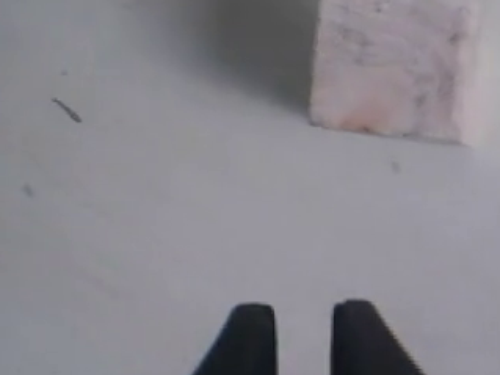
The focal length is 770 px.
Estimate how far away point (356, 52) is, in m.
0.198
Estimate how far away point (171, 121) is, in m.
0.258
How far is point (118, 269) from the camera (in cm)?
26.3
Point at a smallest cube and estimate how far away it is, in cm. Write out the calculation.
Pixel: (395, 54)
Edge pixels: (315, 54), (475, 65)
Size in pixels = sqrt((475 - 315)**2 + (65 - 54)**2) = 160 px
Actual size ~ 4.1 cm
Distance = focal length * actual size / size in pixels = 770 * 4.1 / 160 = 19.7 cm
